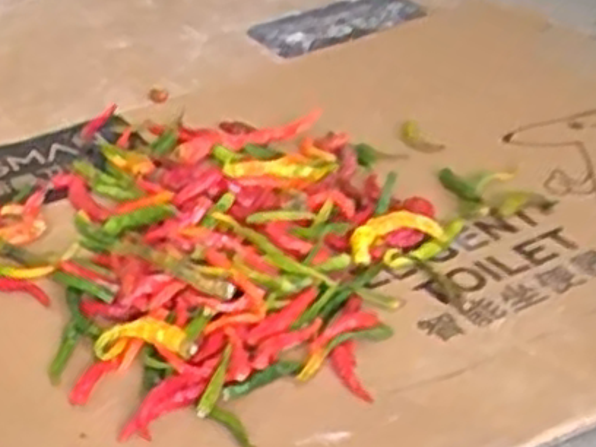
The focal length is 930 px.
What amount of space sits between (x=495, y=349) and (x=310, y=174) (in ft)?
0.753

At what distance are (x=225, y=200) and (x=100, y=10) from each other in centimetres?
54.0

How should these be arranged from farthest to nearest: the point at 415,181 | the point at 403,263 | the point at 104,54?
the point at 104,54 → the point at 415,181 → the point at 403,263

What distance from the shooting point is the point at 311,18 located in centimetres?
107.8

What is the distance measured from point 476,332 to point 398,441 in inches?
4.84

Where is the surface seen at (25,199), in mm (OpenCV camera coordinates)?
(-231, -22, 774)

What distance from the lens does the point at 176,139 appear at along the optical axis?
84.3 centimetres

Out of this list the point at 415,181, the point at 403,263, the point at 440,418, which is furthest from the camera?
the point at 415,181

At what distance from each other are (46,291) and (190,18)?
54.1cm

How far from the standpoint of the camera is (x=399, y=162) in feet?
2.655

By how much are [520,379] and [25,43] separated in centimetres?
74.3

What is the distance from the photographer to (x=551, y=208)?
75.1 cm

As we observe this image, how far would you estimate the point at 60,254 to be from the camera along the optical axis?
0.683 meters

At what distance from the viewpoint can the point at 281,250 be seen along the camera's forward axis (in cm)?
66.3

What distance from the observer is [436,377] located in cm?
60.2

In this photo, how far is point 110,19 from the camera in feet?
3.733

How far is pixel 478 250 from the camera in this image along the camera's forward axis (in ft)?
2.361

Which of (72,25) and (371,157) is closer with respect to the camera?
(371,157)

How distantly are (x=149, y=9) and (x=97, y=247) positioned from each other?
1.701 feet

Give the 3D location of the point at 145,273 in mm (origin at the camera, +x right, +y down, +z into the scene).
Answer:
(-106, 35, 643)

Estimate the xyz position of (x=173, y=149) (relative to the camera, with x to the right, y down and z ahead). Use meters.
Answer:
(-0.110, -0.065, 0.824)

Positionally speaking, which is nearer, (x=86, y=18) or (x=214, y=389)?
(x=214, y=389)

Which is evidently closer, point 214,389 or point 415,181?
point 214,389
